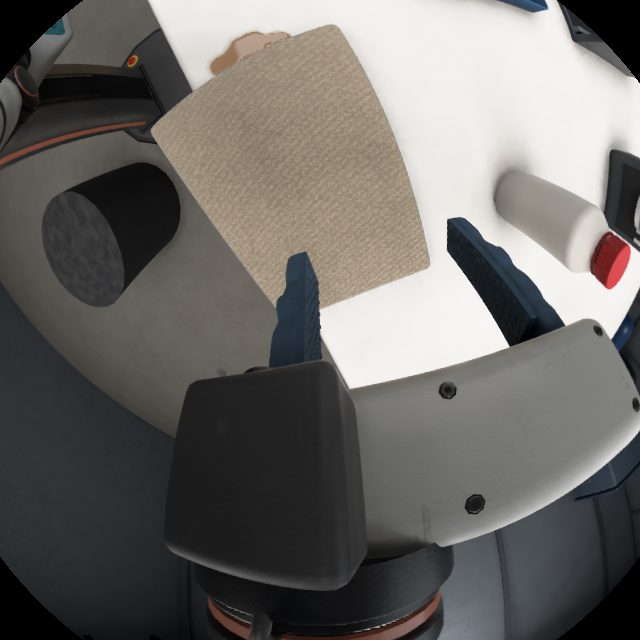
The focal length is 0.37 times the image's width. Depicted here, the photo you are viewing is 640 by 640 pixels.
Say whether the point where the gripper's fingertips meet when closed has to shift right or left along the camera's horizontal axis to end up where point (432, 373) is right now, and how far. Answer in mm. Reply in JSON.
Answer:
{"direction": "right", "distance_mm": 31}

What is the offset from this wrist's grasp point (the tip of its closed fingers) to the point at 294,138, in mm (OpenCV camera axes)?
(-16, -111, 16)

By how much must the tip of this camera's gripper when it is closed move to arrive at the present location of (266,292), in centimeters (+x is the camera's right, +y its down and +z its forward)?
(-5.3, 0.1, 11.7)

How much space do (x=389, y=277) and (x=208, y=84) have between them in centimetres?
25.2

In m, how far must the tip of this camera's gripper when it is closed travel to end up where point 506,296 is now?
0.099

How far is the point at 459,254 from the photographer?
107 mm

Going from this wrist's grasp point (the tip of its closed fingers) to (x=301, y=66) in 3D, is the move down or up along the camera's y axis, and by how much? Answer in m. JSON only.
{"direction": "up", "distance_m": 0.158}

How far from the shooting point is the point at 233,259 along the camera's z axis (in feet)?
3.751

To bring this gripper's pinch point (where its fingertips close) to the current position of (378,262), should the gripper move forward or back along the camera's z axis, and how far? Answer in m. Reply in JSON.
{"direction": "forward", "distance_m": 0.097}

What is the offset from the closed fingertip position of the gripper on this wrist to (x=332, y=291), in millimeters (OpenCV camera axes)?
(17, 0, 120)

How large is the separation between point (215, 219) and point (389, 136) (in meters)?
0.166

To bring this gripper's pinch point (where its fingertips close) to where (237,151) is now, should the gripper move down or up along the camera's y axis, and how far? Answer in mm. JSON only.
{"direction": "up", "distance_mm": 104}

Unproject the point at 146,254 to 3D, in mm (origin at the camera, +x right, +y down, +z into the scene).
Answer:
(-685, -258, 750)

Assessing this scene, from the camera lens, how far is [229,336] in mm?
1517

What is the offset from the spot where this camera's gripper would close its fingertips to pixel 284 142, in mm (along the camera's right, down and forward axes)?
(-24, -108, 17)

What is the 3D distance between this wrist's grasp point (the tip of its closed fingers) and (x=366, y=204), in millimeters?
100

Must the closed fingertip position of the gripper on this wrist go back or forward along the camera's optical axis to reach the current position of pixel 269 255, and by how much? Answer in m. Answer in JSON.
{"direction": "forward", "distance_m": 0.087}

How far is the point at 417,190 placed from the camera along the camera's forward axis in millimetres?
192

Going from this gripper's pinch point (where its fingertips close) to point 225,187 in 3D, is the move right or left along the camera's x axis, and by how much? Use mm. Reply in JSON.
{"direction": "left", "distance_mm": 77}

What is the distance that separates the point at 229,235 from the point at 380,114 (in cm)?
16.9
